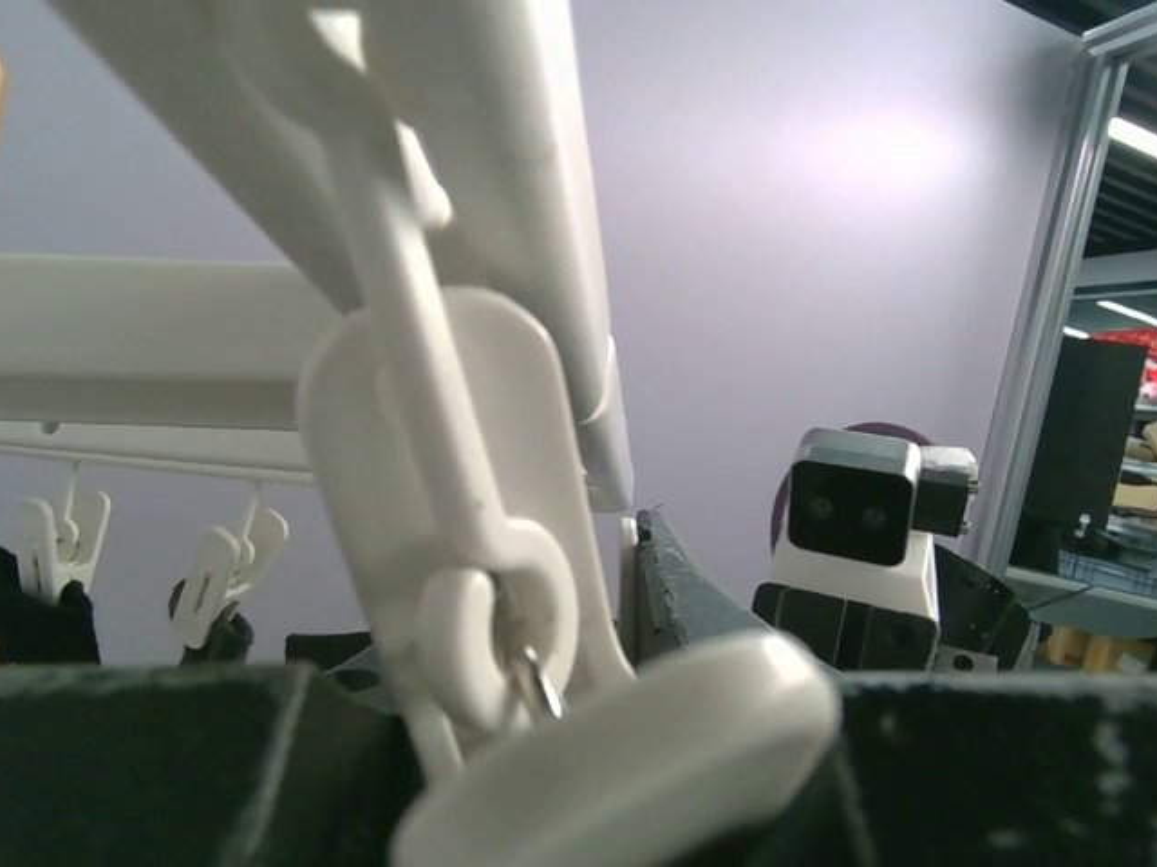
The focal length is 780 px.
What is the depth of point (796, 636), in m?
0.251
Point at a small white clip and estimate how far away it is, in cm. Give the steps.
Location: (239, 555)
Edges: (202, 547), (249, 587)
Apparent span = sqrt((249 - 202)^2 + (587 - 547)^2) = 62 px
True span ≈ 2.1 cm
Distance = focal length * true span / apparent span = 780 * 2.1 / 62 = 26.4 cm
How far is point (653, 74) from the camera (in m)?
0.608
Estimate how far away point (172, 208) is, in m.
0.516
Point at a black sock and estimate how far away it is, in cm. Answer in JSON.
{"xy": [31, 633], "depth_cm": 27.0}
